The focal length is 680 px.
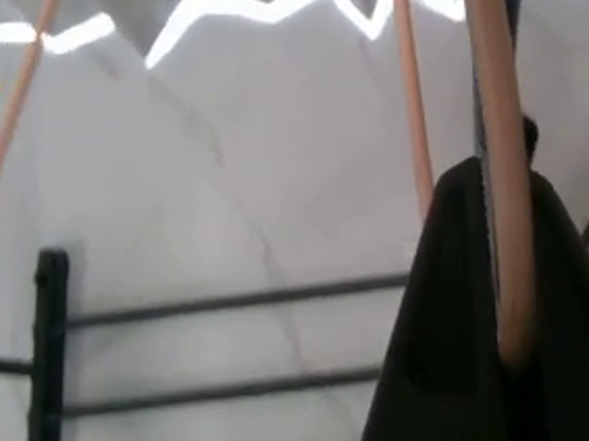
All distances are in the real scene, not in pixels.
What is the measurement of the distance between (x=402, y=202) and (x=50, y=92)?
2.266ft

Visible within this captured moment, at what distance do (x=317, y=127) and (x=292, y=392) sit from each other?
1.473ft

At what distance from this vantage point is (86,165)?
4.231ft

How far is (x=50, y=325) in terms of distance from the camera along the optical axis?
3.937ft

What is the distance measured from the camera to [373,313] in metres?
1.09

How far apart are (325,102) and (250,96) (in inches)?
5.42

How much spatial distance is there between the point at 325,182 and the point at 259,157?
0.13m

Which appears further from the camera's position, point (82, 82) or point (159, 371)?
point (82, 82)

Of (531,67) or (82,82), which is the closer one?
(531,67)

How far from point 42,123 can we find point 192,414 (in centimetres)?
60.2

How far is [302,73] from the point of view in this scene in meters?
1.23

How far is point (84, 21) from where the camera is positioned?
132.9 cm

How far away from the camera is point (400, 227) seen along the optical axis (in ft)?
3.67

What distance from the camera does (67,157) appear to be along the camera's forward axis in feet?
4.27

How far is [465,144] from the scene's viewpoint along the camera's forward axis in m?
1.12

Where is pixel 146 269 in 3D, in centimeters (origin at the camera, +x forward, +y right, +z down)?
(121.3, -24.1, 8.1)

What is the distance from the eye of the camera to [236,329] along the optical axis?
1147 mm

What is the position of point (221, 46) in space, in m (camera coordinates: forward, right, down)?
(1.281, -0.128, -0.322)

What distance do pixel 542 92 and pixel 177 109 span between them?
0.65 metres

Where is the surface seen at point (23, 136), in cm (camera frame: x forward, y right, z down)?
(132.4, -47.6, -15.4)
